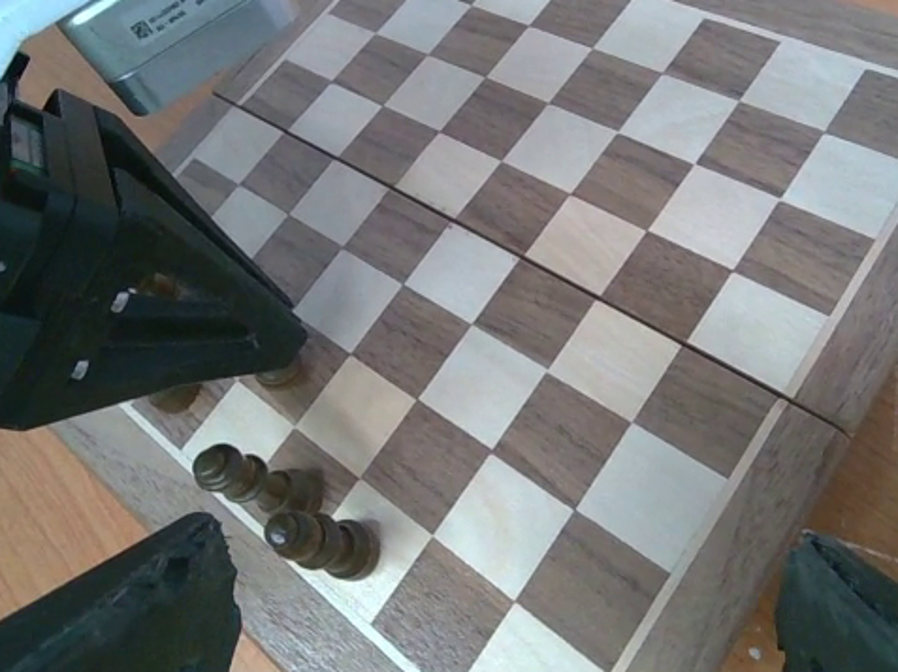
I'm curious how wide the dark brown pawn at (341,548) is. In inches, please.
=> 0.5 inches or so.
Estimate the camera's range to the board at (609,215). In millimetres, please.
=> 246 millimetres from the camera.
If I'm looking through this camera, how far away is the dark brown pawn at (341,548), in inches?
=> 8.0 inches from the camera.
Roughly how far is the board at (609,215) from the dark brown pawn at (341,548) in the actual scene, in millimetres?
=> That's roughly 133 millimetres.
